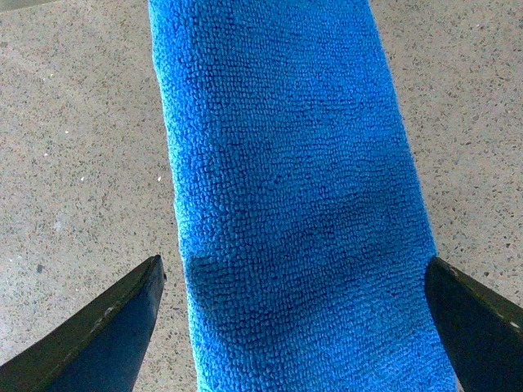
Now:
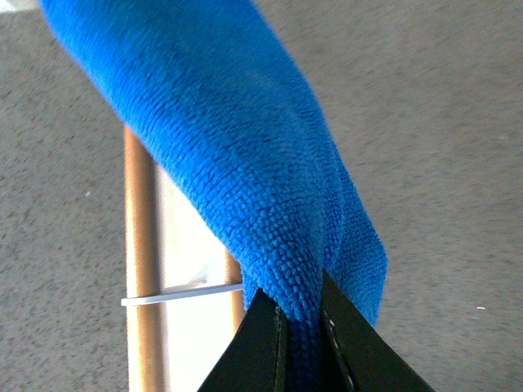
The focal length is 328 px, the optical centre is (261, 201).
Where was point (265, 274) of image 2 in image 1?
moved
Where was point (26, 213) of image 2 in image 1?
[103, 197]
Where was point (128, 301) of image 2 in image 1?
moved
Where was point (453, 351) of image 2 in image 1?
out of view
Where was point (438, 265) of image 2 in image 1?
out of view
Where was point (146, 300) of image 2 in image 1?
moved
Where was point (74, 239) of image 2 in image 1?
[148, 224]
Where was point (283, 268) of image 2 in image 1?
moved
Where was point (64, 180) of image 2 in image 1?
[136, 164]
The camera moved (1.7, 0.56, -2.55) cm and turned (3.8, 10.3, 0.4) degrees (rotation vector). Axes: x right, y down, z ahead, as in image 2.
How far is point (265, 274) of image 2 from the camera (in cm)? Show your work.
Same point in image 1: it moved, so can't triangulate
Estimated depth ≈ 7.6 cm
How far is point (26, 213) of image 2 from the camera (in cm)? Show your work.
Same point in image 1: (103, 197)
Lens distortion: small
Without the rotation = (103, 197) rotated by (-3.8, -10.3, -0.4) degrees = (22, 221)
Shift in y = 221 − 213 = 8 px, too small to triangulate
Estimated depth ≈ 29.4 cm
